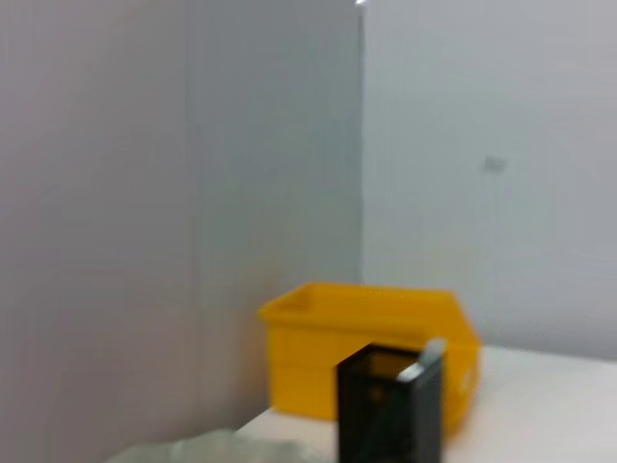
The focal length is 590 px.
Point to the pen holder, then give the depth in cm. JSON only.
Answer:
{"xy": [386, 410], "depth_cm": 46.7}

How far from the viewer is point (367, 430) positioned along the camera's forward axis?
47.8 centimetres

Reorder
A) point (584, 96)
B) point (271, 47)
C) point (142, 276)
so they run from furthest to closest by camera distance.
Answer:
point (584, 96)
point (271, 47)
point (142, 276)

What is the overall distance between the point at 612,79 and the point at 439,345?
51.1 cm

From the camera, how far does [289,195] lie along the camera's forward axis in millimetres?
753

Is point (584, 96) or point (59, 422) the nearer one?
point (59, 422)

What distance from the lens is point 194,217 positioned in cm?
59.7

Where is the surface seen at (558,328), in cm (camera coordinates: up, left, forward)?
(-13.9, -37.5, 86.6)

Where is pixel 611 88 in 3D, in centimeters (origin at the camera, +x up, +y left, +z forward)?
(19.5, -41.5, 79.5)

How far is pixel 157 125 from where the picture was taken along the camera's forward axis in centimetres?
54.9

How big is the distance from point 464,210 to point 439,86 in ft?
0.62

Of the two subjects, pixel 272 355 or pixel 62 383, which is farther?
pixel 272 355

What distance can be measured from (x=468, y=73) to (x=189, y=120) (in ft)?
1.51

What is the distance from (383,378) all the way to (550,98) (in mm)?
546

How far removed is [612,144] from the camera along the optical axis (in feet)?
2.64

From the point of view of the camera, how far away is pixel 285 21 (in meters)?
0.73

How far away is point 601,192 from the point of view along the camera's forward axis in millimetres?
819

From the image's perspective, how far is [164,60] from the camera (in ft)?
1.81
